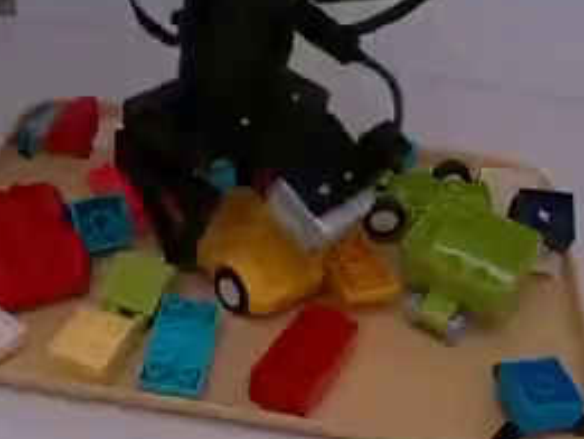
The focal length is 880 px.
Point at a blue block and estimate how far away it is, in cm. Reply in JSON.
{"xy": [184, 328], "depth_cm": 46.1}
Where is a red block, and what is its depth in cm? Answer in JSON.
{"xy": [305, 361], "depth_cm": 44.6}
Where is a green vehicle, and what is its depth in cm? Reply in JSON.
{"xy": [468, 256], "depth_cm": 49.6}
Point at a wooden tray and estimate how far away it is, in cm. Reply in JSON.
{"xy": [415, 395], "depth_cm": 46.3}
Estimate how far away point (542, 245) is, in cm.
52.0
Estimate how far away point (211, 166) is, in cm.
45.9
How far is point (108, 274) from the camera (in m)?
0.49
